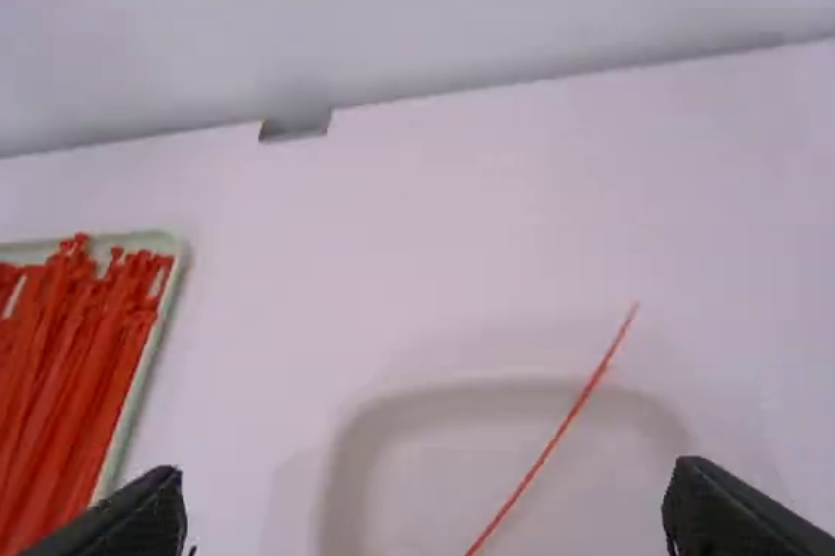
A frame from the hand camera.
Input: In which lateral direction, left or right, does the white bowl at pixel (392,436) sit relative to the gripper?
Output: Left.
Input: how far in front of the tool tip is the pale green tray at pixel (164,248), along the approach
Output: Approx. 356 mm.
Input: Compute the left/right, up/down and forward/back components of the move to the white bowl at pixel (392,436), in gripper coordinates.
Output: 20 mm left, 154 mm down and 192 mm forward.
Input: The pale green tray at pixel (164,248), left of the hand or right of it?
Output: Left.
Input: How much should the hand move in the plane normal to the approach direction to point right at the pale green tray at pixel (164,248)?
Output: 209 mm left and 108 mm down.
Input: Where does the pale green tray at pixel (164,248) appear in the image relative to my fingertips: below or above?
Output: Above.
